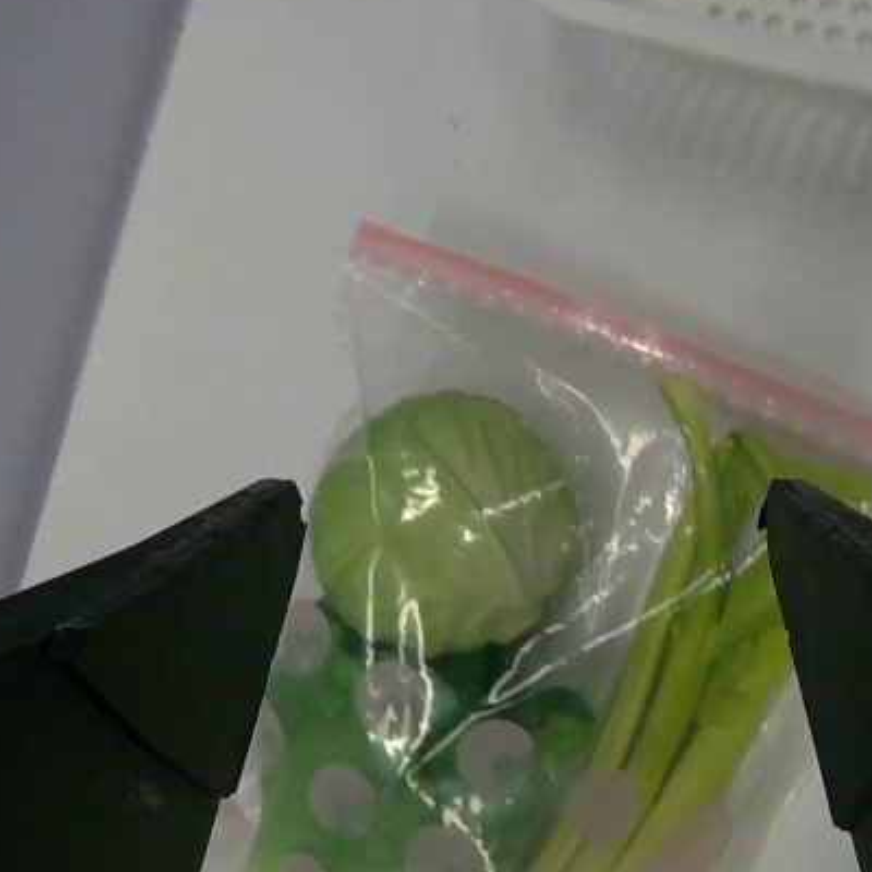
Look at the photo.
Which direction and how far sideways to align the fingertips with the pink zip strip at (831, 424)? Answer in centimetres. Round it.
10 cm to the right
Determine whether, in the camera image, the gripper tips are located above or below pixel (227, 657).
above
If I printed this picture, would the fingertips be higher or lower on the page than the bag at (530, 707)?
higher
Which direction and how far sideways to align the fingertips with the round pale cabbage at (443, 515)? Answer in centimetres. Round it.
4 cm to the left
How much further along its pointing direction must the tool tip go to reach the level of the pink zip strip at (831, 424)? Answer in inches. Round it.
4 in
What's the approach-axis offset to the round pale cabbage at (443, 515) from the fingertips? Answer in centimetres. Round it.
7 cm
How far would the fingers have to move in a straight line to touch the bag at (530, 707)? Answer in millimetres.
180 mm
